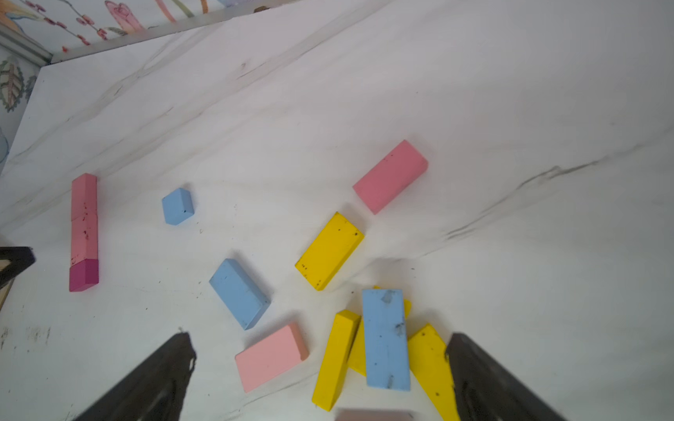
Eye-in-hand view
* **estimated depth of pixel (595, 183):** 20.8 cm
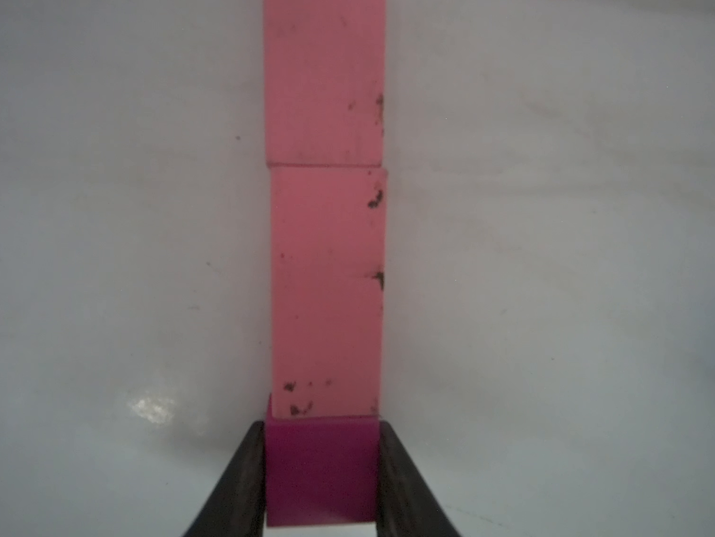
* **estimated depth of the small magenta block at (321, 468):** 8.1 cm
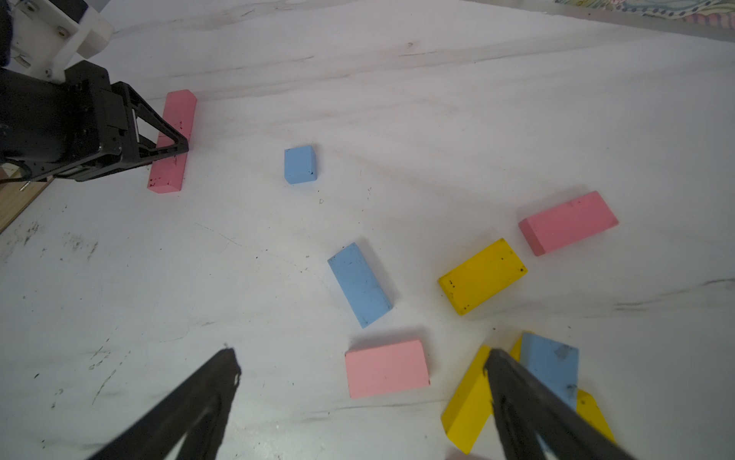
* **estimated depth of the table at (397, 100):** 28.0 cm
